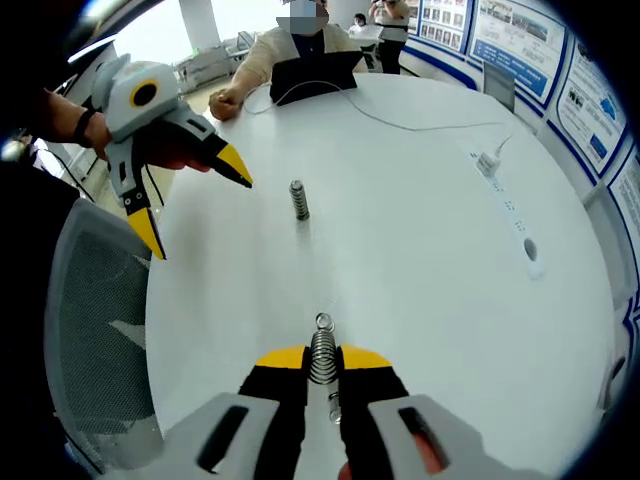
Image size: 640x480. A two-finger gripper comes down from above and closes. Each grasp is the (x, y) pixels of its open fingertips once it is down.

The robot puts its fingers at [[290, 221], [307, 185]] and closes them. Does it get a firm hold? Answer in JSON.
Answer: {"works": true}

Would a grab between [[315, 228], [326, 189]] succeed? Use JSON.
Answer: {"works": false, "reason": "misses"}

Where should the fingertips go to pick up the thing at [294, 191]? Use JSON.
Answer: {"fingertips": [[284, 203], [315, 203]]}

